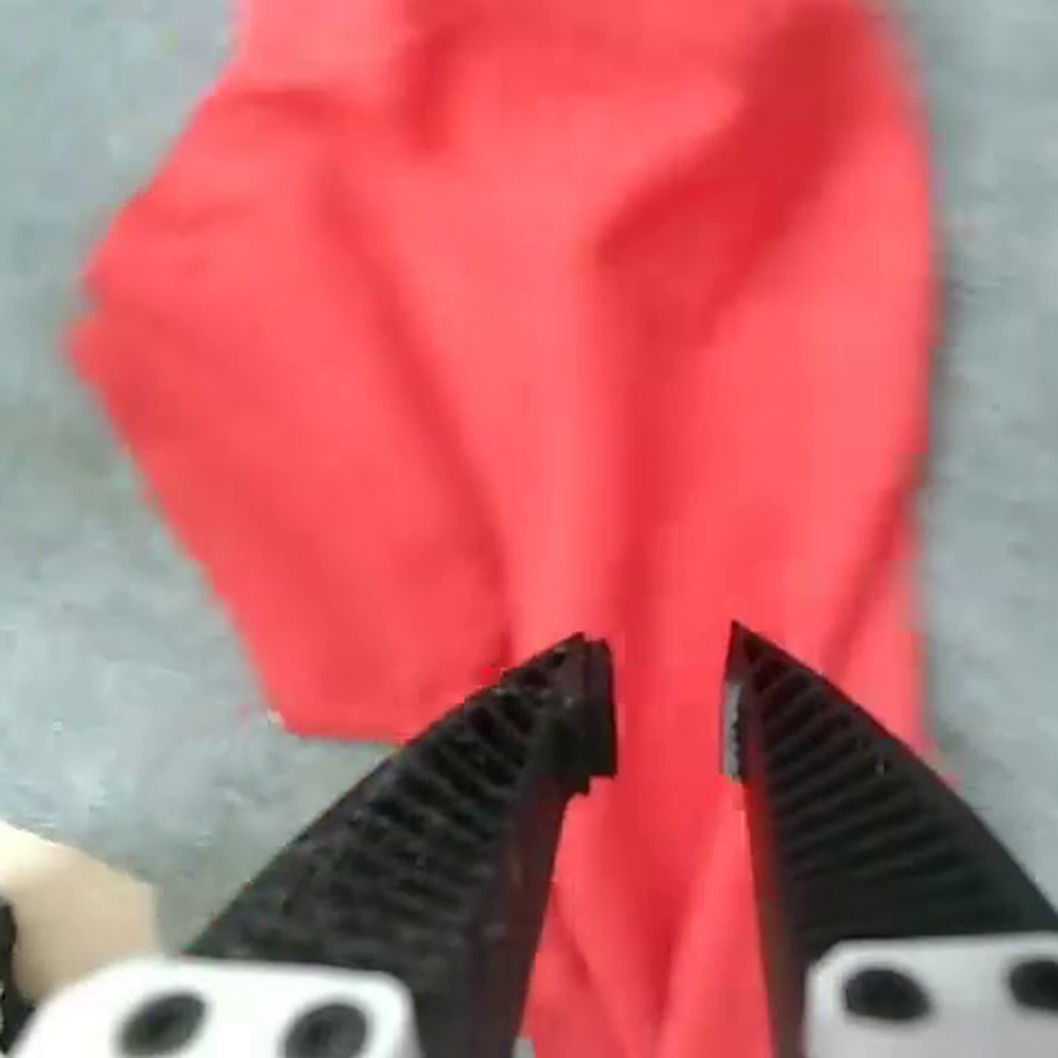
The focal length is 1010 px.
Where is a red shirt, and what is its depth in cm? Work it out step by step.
Position in the image: (545, 326)
Opposite edges: (172, 524), (914, 524)
Span in the image = 914 - 172 = 742 px
Actual span ~ 17.9 cm
Depth = focal length * actual span / span in the image = 1010 * 17.9 / 742 = 24.4 cm
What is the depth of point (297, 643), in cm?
25.2
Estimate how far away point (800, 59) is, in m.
0.216
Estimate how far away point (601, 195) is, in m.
0.226
